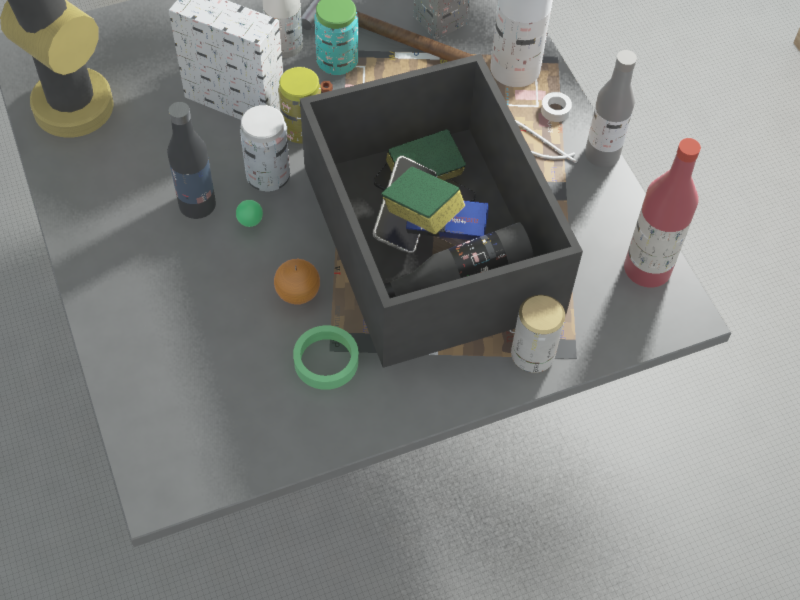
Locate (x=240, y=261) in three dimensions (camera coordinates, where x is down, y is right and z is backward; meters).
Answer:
(-0.061, -0.251, -1.947)

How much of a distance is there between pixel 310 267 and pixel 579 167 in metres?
0.504

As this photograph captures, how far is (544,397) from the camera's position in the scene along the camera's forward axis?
6.011 ft

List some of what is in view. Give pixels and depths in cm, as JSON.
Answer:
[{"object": "jar", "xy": [336, 36], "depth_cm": 207.0}]

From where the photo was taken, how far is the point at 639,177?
2954 mm

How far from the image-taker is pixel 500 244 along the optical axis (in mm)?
1830

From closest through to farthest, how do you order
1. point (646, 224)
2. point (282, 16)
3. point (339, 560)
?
point (646, 224) < point (282, 16) < point (339, 560)

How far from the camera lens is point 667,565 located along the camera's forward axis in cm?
244.1

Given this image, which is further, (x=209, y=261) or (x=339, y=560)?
(x=339, y=560)

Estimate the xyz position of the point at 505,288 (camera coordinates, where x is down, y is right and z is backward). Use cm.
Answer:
(-1.7, 15.2, -177.7)

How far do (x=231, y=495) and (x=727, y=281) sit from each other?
4.857 ft

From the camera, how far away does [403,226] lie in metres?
1.934

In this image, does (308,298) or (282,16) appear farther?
(282,16)

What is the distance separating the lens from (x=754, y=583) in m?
2.425

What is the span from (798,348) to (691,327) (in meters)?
0.919

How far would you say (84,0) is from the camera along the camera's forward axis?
3224 millimetres

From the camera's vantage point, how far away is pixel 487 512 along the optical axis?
8.175 feet

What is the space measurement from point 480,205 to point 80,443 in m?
1.122
